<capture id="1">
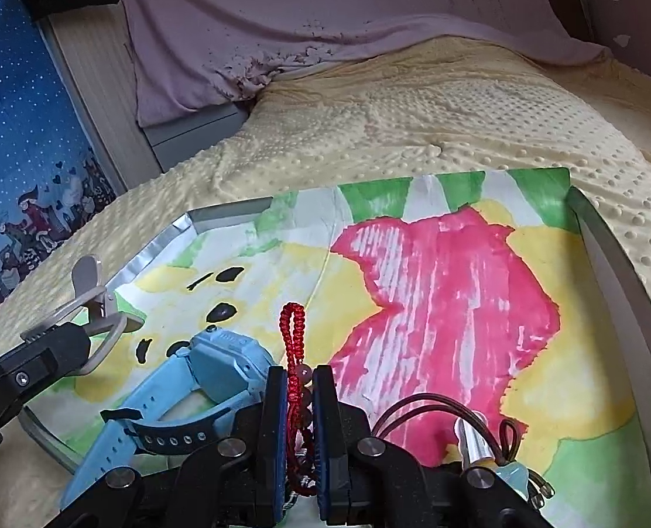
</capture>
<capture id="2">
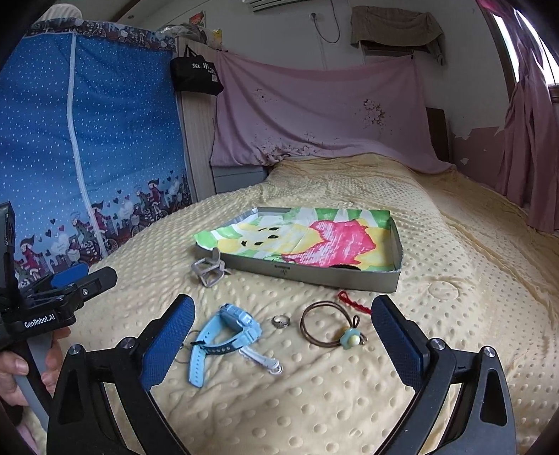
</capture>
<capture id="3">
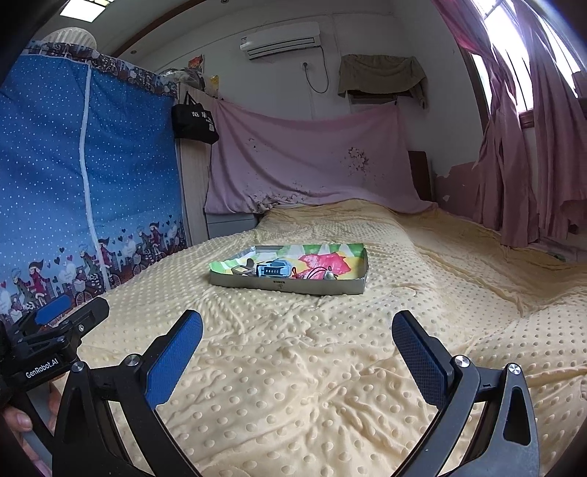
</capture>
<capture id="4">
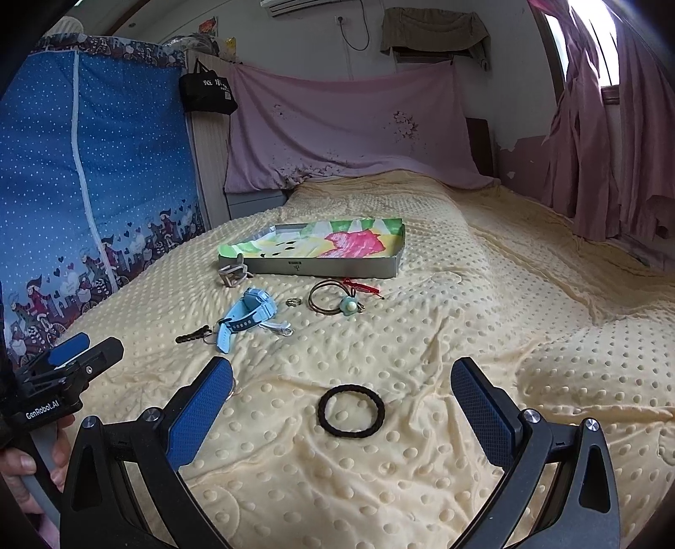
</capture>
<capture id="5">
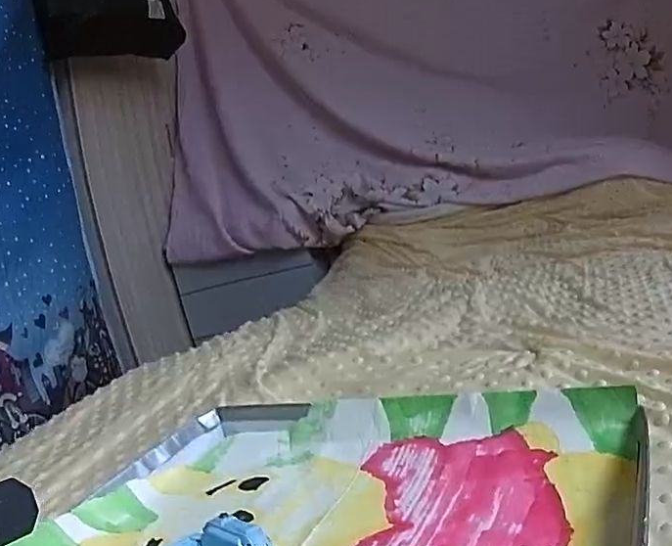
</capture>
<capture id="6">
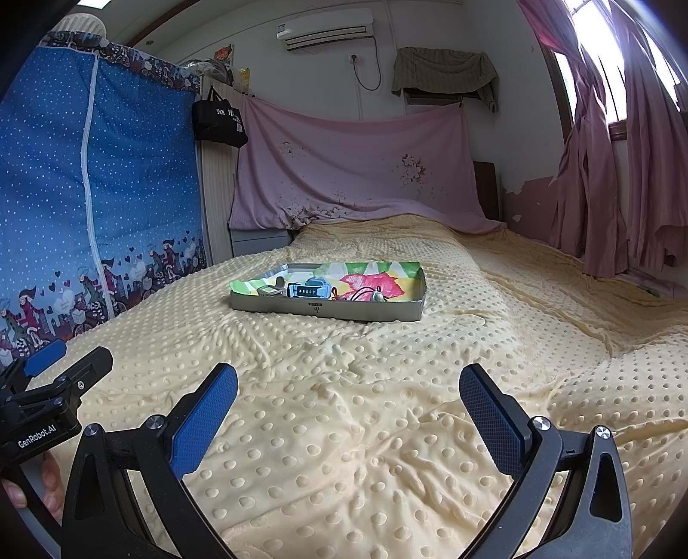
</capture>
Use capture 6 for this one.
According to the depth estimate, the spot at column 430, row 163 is 66 inches from the camera.
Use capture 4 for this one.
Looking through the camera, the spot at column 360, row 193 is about 47 inches away.
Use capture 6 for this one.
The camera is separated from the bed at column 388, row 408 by 9 inches.
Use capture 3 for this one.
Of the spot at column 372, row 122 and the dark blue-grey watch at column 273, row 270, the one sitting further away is the spot at column 372, row 122.
